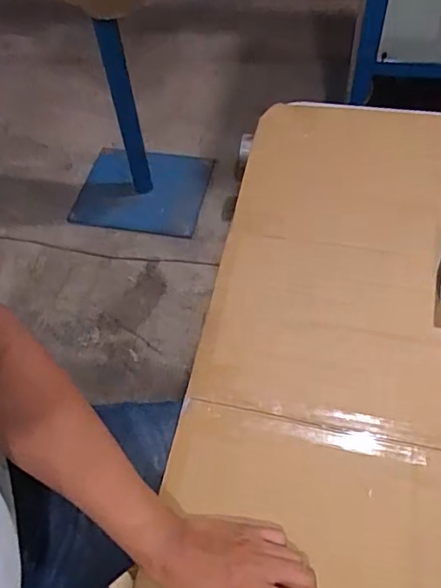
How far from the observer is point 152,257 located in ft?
5.533

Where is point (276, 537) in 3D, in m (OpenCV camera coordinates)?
(0.056, 0.241, 0.555)

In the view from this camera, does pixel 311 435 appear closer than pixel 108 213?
Yes

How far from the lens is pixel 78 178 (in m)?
1.971

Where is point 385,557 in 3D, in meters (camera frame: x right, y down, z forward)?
(0.166, 0.263, 0.564)

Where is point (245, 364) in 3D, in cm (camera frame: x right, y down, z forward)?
(3.1, 8.8, 68.2)

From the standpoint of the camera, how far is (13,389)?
440mm

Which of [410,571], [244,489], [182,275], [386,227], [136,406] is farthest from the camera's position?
[182,275]

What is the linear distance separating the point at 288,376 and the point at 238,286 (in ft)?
0.470

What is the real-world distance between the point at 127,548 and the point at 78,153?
68.03 inches

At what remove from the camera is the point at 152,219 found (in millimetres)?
1750

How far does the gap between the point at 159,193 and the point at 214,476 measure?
1.299 metres

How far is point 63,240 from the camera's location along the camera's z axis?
68.68 inches

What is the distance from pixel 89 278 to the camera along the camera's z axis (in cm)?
167.6

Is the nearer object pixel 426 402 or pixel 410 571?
pixel 410 571

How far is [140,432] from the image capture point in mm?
648

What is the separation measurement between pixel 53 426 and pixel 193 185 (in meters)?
1.419

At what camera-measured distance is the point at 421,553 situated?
56.0 centimetres

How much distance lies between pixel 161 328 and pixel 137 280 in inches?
7.76

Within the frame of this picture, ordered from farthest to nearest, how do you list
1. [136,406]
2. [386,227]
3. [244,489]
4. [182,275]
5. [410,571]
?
1. [182,275]
2. [386,227]
3. [136,406]
4. [244,489]
5. [410,571]

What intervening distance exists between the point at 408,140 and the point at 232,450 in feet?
1.932

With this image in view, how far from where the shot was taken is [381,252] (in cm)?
76.2
